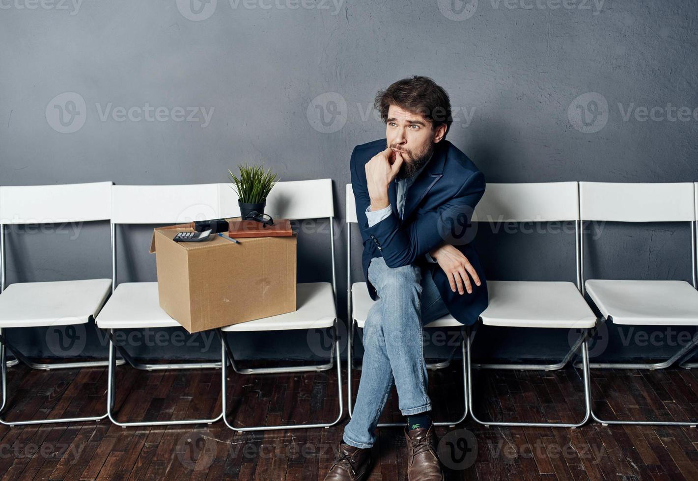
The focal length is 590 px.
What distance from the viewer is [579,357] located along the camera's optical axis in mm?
3096

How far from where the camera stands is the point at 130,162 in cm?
293

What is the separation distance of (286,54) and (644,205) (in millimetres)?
1861

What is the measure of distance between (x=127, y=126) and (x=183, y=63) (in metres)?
0.42

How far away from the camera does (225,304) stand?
7.87 feet

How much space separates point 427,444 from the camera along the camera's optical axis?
2174 mm

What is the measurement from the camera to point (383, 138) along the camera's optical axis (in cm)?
283

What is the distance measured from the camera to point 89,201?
2883 millimetres

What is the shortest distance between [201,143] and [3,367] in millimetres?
1381

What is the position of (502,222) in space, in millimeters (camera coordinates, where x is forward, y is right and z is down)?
(2969, 769, -92)

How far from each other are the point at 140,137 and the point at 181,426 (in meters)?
1.38

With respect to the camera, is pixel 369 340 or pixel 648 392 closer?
pixel 369 340

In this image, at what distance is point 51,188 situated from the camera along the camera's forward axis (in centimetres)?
287

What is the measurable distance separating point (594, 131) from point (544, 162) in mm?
269

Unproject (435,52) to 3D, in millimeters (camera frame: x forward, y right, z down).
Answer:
(2795, 407, -887)

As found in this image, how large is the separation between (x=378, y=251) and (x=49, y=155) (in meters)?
1.72

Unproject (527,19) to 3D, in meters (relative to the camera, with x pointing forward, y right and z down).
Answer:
(2.76, 0.83, -1.02)

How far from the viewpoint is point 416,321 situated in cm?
224

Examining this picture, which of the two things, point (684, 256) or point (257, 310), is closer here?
point (257, 310)

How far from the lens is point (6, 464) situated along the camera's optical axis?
2.33 metres
